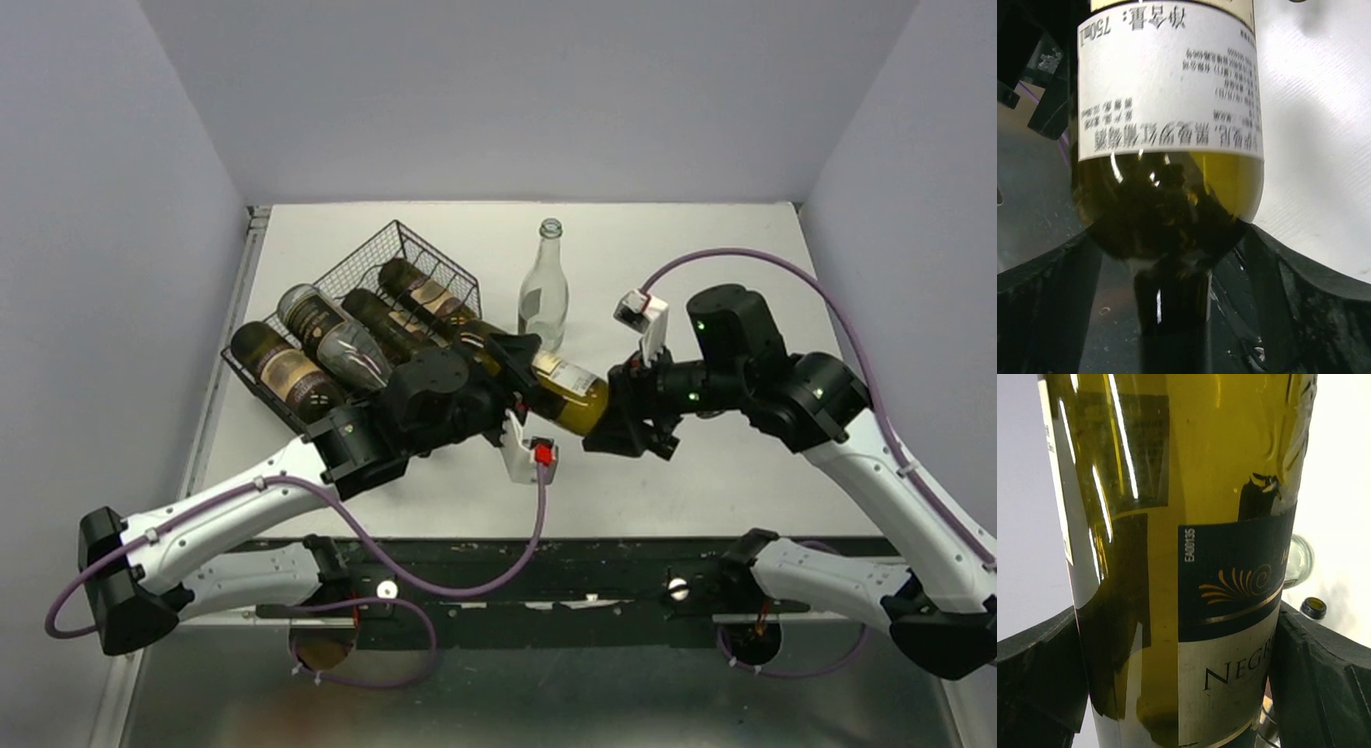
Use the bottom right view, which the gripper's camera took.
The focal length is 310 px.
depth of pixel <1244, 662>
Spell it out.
nine centimetres
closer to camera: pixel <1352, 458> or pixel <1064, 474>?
pixel <1064, 474>
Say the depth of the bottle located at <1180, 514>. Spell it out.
seven centimetres
